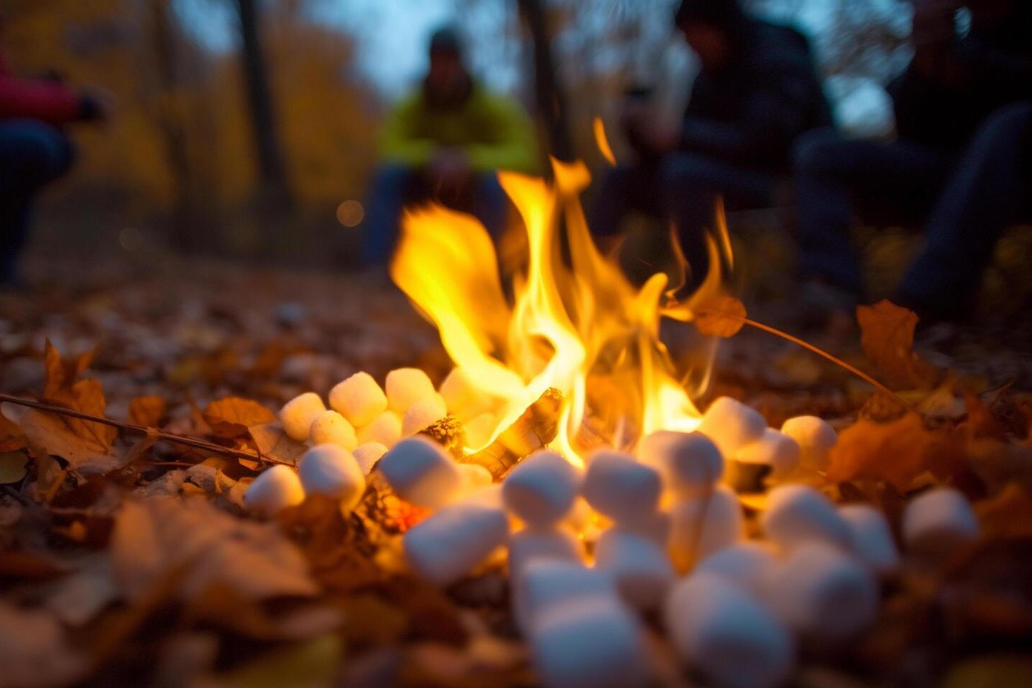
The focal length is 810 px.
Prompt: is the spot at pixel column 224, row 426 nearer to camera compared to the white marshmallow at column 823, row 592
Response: no

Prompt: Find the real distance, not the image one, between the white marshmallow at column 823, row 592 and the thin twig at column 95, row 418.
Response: Somewhere around 25.3 centimeters.

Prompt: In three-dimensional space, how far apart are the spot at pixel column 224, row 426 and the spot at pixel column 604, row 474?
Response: 17.0 centimeters

